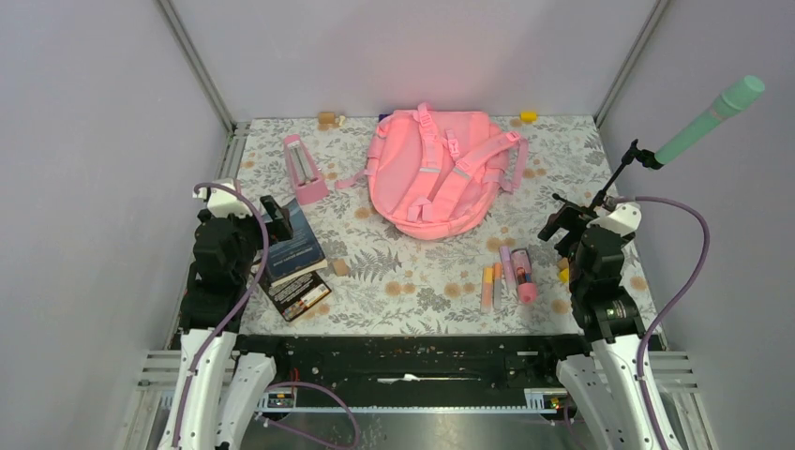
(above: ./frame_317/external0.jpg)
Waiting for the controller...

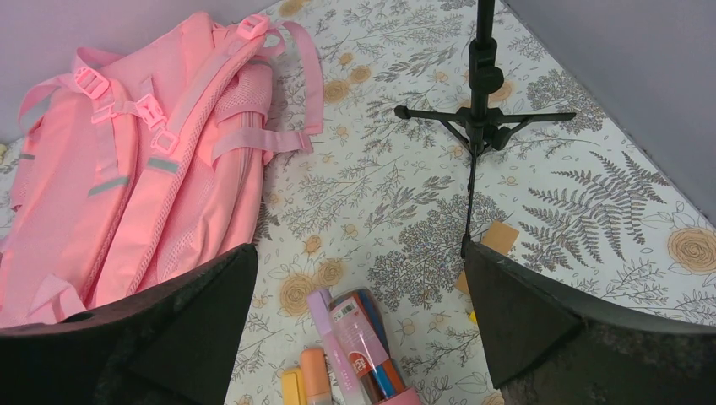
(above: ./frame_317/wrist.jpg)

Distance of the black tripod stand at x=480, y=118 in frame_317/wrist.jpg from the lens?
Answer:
318 mm.
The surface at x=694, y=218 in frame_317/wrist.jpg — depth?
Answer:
318 mm.
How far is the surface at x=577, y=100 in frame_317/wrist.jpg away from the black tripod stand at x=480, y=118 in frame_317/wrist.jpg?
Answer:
150 mm.
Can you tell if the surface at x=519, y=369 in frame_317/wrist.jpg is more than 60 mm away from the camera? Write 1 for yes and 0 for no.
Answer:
1
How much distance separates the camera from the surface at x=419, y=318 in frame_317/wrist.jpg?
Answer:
345 mm.
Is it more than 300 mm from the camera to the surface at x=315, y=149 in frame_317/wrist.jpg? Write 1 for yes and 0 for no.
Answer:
1
